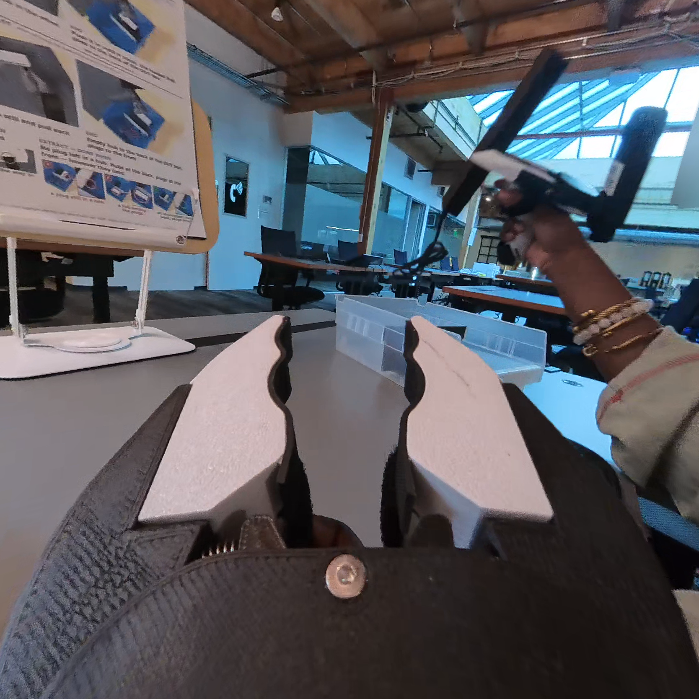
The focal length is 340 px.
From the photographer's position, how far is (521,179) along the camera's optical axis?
357 mm

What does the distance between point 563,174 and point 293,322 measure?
591 mm

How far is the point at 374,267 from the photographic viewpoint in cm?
334.0

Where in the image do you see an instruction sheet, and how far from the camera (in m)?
(65,86), 0.381 m

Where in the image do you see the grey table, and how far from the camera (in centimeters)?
[56, 430], 28.3 centimeters

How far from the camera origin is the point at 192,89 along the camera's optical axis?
170.35 inches

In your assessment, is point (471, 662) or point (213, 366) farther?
point (213, 366)

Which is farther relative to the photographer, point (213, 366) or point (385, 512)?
point (385, 512)

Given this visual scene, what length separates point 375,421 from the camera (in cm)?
37.6

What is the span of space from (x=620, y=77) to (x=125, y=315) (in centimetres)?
537.5

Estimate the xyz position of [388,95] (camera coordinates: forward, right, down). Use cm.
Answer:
(444.2, 52.8, -338.4)

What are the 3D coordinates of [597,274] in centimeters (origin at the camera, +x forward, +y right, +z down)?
(36.5, 27.0, -8.2)

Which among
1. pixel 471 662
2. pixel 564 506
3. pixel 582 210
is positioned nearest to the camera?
pixel 471 662

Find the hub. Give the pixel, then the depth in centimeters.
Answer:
(508, 133), 37.3 centimeters

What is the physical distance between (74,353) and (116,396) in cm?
14.9

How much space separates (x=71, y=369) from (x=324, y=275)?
2520 millimetres

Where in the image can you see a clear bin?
(448, 334)

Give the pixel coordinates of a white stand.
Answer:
(78,345)

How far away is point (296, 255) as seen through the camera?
10.788 ft

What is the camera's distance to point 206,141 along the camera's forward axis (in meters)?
0.520

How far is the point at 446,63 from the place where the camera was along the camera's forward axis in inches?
156.78

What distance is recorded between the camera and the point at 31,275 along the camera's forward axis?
4.474ft
